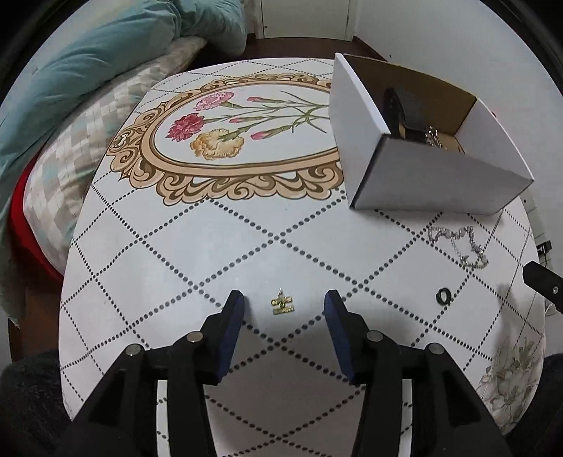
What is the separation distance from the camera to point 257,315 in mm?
122

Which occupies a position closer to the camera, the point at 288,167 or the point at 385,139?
the point at 385,139

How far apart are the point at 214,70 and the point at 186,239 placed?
0.922 ft

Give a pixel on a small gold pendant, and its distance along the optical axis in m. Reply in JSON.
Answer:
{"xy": [282, 305], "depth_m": 0.125}

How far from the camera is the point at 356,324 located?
87mm

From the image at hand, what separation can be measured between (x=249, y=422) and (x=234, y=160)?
0.192 meters

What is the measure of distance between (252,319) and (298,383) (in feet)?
0.160

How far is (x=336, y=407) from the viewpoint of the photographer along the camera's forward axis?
0.100 metres

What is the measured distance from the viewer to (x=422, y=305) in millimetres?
121

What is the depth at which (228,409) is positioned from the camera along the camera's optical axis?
0.325 feet

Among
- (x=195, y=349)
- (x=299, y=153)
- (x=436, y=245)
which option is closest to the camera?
(x=195, y=349)

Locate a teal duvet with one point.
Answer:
(88, 70)

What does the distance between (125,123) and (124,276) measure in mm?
225

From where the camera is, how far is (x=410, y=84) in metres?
0.140

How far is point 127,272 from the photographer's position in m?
0.132

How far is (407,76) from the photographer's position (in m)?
0.133

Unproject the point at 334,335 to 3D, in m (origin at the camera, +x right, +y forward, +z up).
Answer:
(0.025, 0.097, -0.048)

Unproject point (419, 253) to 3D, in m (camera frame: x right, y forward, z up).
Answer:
(0.099, 0.134, -0.010)

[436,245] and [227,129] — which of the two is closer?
[436,245]
